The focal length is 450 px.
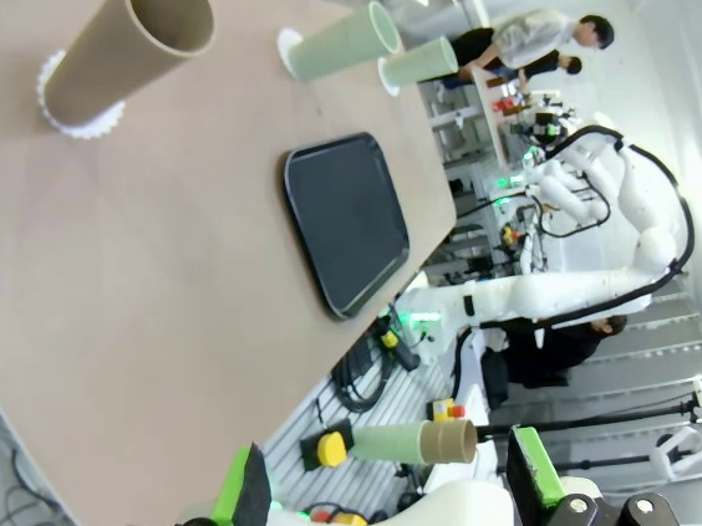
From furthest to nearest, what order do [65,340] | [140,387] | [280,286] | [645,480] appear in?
[645,480]
[280,286]
[140,387]
[65,340]

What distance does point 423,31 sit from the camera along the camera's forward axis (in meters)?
4.23

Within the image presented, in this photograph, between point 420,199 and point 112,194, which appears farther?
point 420,199

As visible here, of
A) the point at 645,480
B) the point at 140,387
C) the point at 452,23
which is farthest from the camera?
the point at 452,23

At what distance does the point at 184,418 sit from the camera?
15.98 inches

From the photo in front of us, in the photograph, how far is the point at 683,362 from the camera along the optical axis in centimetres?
354.3

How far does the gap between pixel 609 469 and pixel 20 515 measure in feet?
12.69

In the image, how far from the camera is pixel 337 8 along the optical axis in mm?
859

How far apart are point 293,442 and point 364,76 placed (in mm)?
732

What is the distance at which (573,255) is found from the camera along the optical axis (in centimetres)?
253.9

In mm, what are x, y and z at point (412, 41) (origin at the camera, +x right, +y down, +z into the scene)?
(631, -2332, 4353)

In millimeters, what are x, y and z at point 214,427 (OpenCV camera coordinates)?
(-142, 169, 435)

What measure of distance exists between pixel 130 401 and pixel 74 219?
0.17m

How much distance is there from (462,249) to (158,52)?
281.9cm

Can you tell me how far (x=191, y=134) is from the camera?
0.48 metres

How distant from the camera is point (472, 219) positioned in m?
2.60

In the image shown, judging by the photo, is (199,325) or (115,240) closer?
(115,240)

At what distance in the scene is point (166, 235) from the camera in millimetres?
430

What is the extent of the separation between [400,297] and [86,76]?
3.298 feet

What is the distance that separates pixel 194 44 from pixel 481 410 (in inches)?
55.12

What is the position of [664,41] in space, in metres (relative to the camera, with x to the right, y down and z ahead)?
(3.259, -2.388, 3.540)

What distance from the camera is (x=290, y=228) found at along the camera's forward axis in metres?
0.61

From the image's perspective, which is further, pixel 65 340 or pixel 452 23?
pixel 452 23
